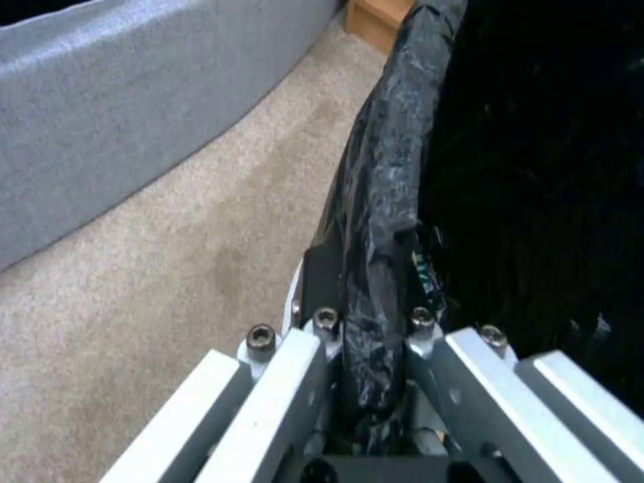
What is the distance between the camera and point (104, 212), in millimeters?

446 millimeters.

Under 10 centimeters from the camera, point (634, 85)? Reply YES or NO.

NO.

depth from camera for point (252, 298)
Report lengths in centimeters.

42.4 centimeters.

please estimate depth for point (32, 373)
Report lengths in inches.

13.6 inches.

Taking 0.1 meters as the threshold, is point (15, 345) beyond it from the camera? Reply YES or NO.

YES.

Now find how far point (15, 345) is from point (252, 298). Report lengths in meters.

0.260 meters.

